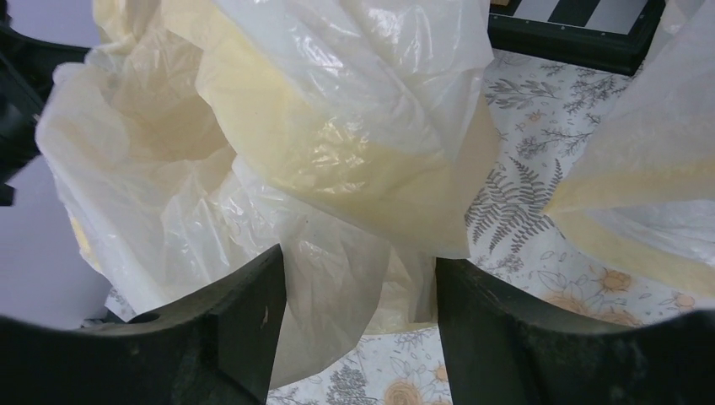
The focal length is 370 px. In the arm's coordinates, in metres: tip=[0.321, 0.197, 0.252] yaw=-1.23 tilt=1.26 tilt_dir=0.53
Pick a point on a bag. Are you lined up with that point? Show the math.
Bag: pixel (337, 194)
Going straight down, the gripper lands at: (359, 251)
Gap right in the picture ≈ 0.010 m (measured parallel to the ground, though from here the point appears left of the landing spot)
Gap up in the picture ≈ 0.013 m
Picture right, in the arm's axes = (cos(yaw), sin(yaw)) = (cos(-1.23), sin(-1.23)) = (0.334, -0.942)
Picture up, in the arm's axes = (-sin(yaw), cos(yaw)) = (0.942, 0.334)
Move = gap right · picture right + gap up · picture up = 0.010 · (0.334, -0.942) + 0.013 · (0.942, 0.334) = (0.016, -0.005) m
Goal = tip + move = (0.321, 0.197) + (0.016, -0.005) = (0.337, 0.192) m
Distance to move = √(0.016² + (-0.005)²) = 0.017 m
Lined up (within 0.02 m)? 0.017 < 0.02, so yes
